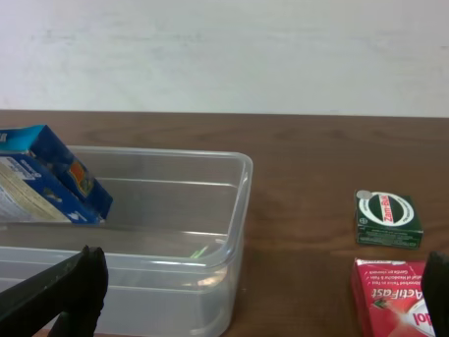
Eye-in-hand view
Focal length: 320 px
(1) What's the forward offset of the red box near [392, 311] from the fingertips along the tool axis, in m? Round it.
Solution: 0.09 metres
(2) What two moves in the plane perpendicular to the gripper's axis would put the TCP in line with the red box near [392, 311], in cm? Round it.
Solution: right: 9 centimetres, down: 12 centimetres
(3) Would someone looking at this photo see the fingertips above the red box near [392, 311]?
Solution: yes
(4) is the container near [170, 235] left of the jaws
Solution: yes
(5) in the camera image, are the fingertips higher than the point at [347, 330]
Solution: yes
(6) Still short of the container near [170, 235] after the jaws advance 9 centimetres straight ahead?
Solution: yes
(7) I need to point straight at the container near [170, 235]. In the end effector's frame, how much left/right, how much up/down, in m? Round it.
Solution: left: 0.10 metres, down: 0.14 metres
